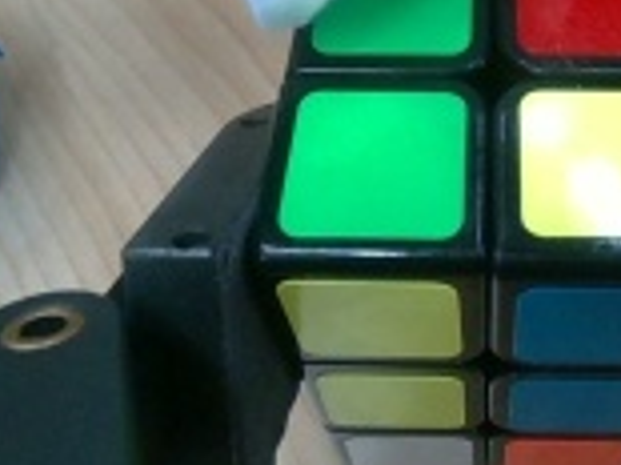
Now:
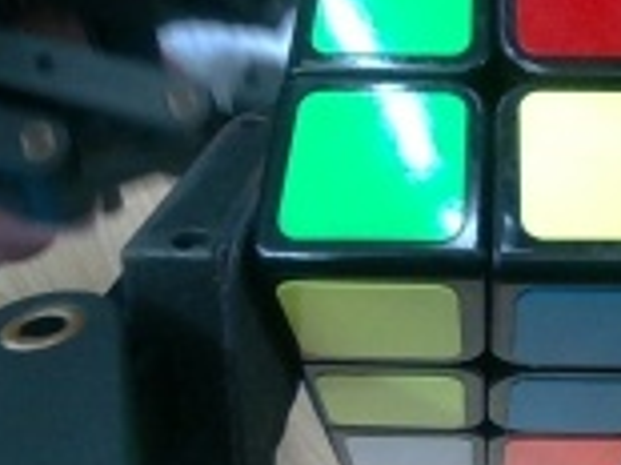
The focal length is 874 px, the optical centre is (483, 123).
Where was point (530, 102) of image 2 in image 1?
moved
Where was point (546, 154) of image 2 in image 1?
moved
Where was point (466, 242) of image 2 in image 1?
moved
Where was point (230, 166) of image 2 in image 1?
on the gripper
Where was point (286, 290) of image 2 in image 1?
on the gripper
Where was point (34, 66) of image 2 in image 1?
out of view
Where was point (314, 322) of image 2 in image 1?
on the gripper
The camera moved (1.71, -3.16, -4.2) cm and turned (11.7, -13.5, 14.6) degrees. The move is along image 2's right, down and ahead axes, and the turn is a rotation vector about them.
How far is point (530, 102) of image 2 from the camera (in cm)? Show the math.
In image 1: it moved, so can't triangulate
Depth ~ 6.8 cm
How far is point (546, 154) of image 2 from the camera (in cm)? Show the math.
In image 1: it moved, so can't triangulate
Depth ~ 6.5 cm
